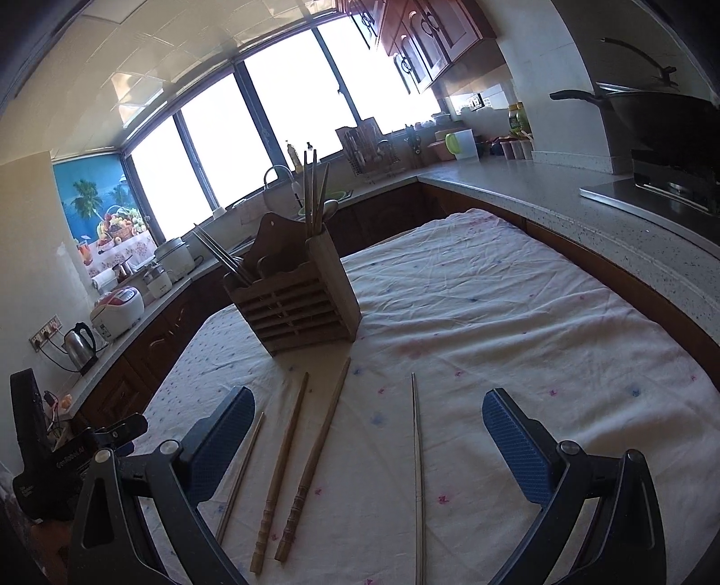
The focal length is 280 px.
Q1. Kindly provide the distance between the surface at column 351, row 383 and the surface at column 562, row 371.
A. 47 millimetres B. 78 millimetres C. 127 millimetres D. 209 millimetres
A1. D.

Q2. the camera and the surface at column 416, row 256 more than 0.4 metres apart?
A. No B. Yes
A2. B.

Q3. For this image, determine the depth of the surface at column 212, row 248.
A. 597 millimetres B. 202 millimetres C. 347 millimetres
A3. C.

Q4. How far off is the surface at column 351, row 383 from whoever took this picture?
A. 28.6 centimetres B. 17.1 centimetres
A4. A.

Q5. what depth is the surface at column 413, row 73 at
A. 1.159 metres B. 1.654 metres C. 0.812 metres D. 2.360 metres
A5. A.

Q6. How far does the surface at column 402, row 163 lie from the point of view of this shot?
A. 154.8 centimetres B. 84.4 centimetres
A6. A.

